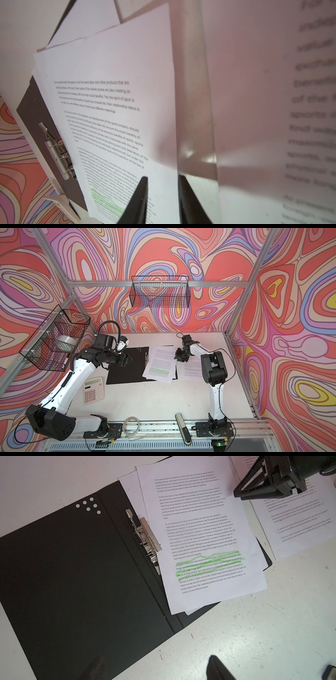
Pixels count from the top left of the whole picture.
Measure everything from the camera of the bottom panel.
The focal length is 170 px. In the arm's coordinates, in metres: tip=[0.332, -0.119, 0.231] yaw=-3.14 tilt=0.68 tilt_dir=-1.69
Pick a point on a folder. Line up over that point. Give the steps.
Folder: pixel (68, 581)
Going straight down, the gripper lands at: (140, 629)
Offset right in the picture ≈ -0.134 m
Offset up in the picture ≈ 0.081 m
Picture right, in the arm's axes = (cos(yaw), sin(yaw)) = (cos(-3.14), sin(-3.14)) = (-1.000, -0.002)
Picture up, in the arm's axes = (-sin(yaw), cos(yaw)) = (0.002, -1.000)
Move = offset right × picture right + offset up × picture up = -0.134 × (-1.000, -0.002) + 0.081 × (0.002, -1.000) = (0.134, -0.081) m
New position = tip + move = (0.332, -0.119) + (0.134, -0.081) = (0.466, -0.200) m
Length of the move = √(0.134² + (-0.081)²) = 0.157 m
Lined up before the move (within 0.02 m)? 0.157 ≥ 0.02, so no
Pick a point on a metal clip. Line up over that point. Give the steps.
Metal clip: pixel (146, 537)
Going straight down, the gripper lands at: (140, 629)
Offset right in the picture ≈ 0.010 m
Offset up in the picture ≈ 0.166 m
Picture right, in the arm's axes = (cos(yaw), sin(yaw)) = (cos(-3.14), sin(-3.14)) = (-1.000, -0.002)
Picture up, in the arm's axes = (-sin(yaw), cos(yaw)) = (0.002, -1.000)
Move = offset right × picture right + offset up × picture up = 0.010 × (-1.000, -0.002) + 0.166 × (0.002, -1.000) = (-0.010, -0.166) m
New position = tip + move = (0.332, -0.119) + (-0.010, -0.166) = (0.322, -0.285) m
Length of the move = √((-0.010)² + (-0.166)²) = 0.166 m
Lined up before the move (within 0.02 m)? 0.166 ≥ 0.02, so no
